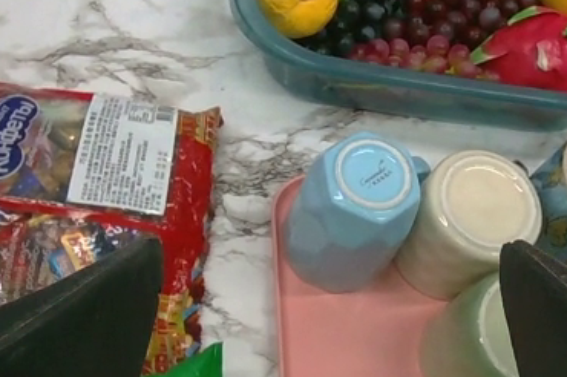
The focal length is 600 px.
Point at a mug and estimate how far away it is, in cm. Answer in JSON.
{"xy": [353, 215], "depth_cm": 35.0}
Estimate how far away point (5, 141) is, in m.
0.384
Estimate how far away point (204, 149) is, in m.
0.434
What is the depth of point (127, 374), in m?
0.128
